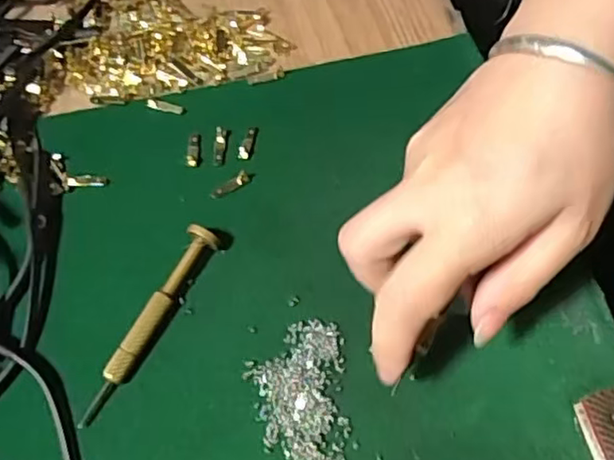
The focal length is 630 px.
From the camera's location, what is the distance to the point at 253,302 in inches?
11.02

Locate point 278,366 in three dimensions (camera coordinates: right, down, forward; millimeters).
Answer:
(-12, 58, 266)

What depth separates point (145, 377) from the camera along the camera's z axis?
26.7 centimetres

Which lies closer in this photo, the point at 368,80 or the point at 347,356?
the point at 347,356

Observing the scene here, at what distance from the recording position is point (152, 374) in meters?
0.27

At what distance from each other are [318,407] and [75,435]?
98 mm

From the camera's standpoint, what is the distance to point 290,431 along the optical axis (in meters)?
0.25

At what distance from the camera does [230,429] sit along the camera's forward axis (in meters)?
0.26

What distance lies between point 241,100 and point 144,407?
0.16 m

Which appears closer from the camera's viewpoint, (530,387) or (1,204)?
(530,387)

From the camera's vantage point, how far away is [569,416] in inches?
9.89

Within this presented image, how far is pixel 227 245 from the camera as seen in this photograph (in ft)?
0.96

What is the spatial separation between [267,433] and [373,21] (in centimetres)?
22.8

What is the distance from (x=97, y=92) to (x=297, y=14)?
0.12 meters

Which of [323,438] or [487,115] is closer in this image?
[487,115]

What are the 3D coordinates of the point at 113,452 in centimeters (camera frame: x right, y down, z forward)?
(-7.7, 8.9, 25.4)

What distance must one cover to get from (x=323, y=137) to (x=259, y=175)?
4.1 centimetres

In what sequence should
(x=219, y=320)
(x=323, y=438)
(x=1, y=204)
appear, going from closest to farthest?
(x=323, y=438)
(x=219, y=320)
(x=1, y=204)

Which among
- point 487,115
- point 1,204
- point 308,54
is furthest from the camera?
point 308,54

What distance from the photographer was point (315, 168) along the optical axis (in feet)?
1.02

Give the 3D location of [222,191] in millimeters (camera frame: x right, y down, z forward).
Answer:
(-40, -18, 304)

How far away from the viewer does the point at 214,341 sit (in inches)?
10.74
